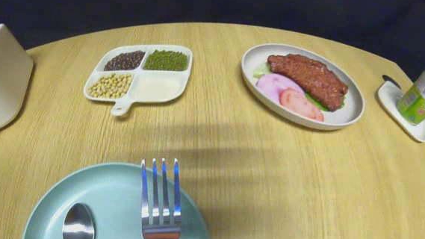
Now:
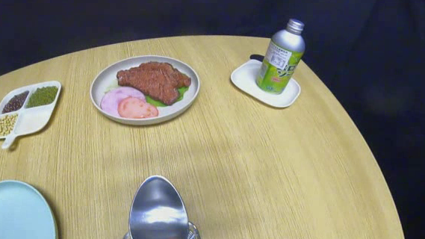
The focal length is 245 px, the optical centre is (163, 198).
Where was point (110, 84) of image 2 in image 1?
[257, 66]
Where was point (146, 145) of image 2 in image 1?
[313, 151]
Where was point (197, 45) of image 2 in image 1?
[333, 51]
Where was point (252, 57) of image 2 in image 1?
[385, 77]
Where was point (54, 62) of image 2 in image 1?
[168, 28]
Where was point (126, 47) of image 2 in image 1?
[256, 31]
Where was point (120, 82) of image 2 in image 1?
[273, 68]
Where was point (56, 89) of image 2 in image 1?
[185, 56]
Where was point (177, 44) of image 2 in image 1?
[312, 43]
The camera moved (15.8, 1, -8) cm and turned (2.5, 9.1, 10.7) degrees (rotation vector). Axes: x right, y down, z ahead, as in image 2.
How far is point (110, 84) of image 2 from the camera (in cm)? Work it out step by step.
In image 1: (257, 66)
Lens distortion: too large to triangulate
Depth by eye ≈ 42.7 cm
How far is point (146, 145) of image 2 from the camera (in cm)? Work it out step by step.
In image 1: (313, 151)
Lens distortion: too large to triangulate
Depth by eye ≈ 37.2 cm
